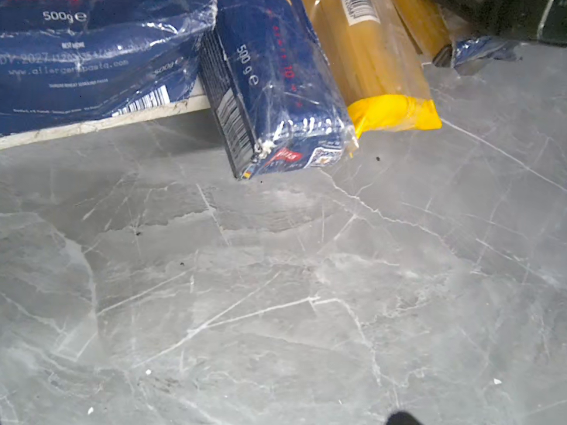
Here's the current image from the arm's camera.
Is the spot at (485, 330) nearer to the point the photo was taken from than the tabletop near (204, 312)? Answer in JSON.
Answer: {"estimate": false}
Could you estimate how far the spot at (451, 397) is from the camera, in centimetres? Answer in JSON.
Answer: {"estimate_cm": 31.3}
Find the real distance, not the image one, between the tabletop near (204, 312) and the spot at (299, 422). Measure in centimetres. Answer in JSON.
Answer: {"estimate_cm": 9.1}
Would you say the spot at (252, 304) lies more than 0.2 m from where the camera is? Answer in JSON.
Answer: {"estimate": true}
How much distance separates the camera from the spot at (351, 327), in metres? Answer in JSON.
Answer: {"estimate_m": 0.302}
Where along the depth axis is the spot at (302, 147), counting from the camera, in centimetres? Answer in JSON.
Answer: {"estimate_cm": 21.9}
